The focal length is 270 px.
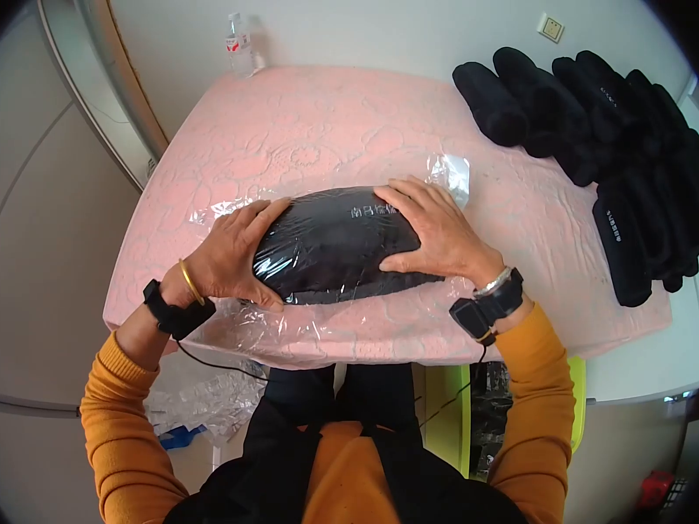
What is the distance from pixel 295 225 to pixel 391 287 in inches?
5.43

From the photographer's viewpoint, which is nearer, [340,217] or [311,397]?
[340,217]

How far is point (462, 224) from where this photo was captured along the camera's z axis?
1.010 feet

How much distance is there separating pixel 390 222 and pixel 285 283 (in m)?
0.143

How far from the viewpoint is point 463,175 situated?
41.1cm

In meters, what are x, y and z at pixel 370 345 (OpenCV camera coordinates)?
(0.029, 0.113, 0.351)

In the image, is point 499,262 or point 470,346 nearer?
point 499,262

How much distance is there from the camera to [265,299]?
0.981ft

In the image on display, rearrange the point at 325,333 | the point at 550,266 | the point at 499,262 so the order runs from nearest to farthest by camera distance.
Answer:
1. the point at 499,262
2. the point at 325,333
3. the point at 550,266

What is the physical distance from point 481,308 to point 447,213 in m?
0.122

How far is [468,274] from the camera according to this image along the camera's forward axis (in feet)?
0.954

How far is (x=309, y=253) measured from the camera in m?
0.300

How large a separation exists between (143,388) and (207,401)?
0.738m

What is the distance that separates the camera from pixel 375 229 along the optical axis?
310 millimetres

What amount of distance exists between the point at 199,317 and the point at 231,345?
5.8 centimetres

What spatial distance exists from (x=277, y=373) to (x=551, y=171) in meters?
0.856

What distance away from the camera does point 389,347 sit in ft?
1.156

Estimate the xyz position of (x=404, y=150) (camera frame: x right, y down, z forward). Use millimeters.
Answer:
(115, -230, 511)

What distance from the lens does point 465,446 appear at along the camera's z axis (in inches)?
20.66

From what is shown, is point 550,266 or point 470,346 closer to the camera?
point 470,346

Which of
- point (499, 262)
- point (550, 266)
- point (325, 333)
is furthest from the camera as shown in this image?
point (550, 266)

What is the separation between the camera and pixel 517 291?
0.271 meters

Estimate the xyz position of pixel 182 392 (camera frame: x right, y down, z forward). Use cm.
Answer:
(-62.2, 48.5, 77.1)
